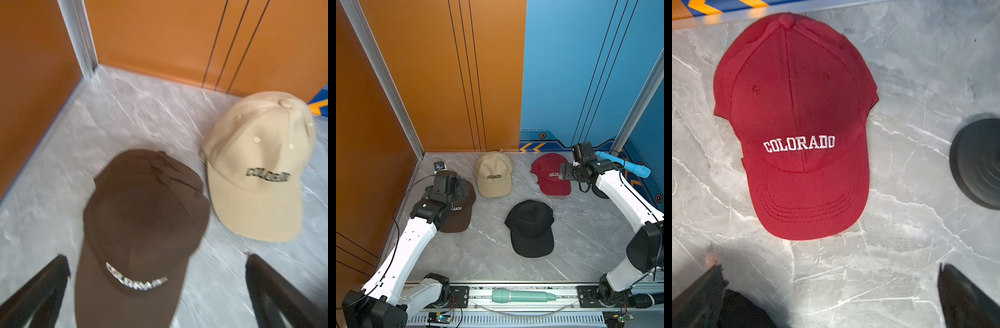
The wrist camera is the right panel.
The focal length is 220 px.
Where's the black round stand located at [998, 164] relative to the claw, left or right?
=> I'm going with right.
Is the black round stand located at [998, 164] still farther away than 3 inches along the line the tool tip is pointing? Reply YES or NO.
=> YES.
